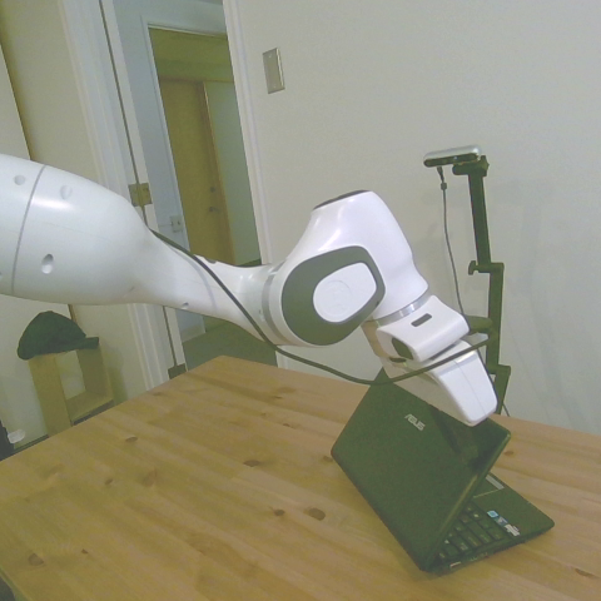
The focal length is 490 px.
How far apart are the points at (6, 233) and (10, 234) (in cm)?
0.2
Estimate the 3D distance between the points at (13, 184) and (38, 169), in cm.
2.6
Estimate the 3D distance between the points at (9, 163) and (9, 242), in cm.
6.3
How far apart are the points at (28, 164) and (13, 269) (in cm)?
8.2
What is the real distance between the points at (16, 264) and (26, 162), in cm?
8.0
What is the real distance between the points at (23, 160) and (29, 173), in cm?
1.9
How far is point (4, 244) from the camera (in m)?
0.354
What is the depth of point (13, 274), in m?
0.369
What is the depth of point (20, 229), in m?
0.355
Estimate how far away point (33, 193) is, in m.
0.369
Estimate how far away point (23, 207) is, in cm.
35.6
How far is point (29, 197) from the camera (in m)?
0.359
